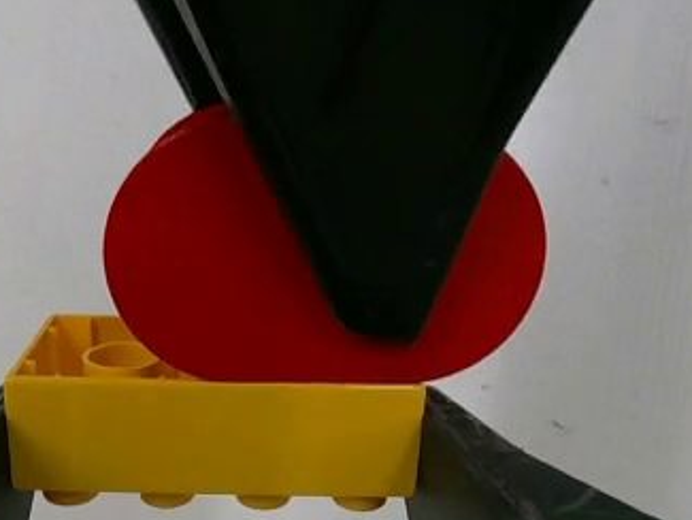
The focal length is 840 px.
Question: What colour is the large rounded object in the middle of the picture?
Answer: Red

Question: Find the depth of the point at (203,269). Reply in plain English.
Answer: 118 millimeters from the camera.

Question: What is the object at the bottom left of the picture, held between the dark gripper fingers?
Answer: A toy building brick

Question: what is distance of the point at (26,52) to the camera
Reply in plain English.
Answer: Roughly 460 millimeters.

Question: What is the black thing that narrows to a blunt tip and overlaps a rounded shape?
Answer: It looks like a finger of a gripper.

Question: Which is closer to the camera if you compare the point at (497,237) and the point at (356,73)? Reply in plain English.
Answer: The point at (356,73), by the look of it.

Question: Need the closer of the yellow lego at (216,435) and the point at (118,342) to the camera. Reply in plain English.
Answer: Looks like the yellow lego at (216,435).

